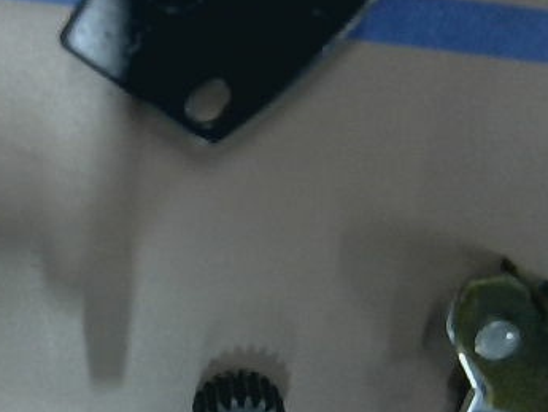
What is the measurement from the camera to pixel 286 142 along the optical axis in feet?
0.497

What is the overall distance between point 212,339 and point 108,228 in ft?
0.119

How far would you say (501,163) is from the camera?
16.0 centimetres

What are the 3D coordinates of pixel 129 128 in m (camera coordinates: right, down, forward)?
(-0.029, -0.016, 0.145)

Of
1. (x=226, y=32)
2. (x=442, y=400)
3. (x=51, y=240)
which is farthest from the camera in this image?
(x=442, y=400)

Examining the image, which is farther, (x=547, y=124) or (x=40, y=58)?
(x=547, y=124)

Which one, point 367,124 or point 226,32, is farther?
point 367,124

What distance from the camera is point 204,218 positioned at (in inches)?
6.11

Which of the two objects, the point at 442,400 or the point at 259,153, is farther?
the point at 442,400

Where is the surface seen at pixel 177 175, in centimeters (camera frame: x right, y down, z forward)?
(-2.0, -0.6, 15.1)

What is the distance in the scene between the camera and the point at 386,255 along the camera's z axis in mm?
165

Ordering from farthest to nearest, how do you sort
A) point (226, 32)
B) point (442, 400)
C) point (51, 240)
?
point (442, 400)
point (51, 240)
point (226, 32)

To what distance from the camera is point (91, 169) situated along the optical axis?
14.7 centimetres

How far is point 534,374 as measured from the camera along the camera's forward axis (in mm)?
161

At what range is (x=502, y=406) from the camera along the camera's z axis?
165 millimetres

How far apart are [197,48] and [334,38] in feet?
0.081

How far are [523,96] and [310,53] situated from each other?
48 mm

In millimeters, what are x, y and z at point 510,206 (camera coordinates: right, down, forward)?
(50, 0, 165)

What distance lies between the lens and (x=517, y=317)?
154mm

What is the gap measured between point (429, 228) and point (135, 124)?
67 millimetres

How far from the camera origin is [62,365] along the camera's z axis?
164mm

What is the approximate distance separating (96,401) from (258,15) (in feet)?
0.316
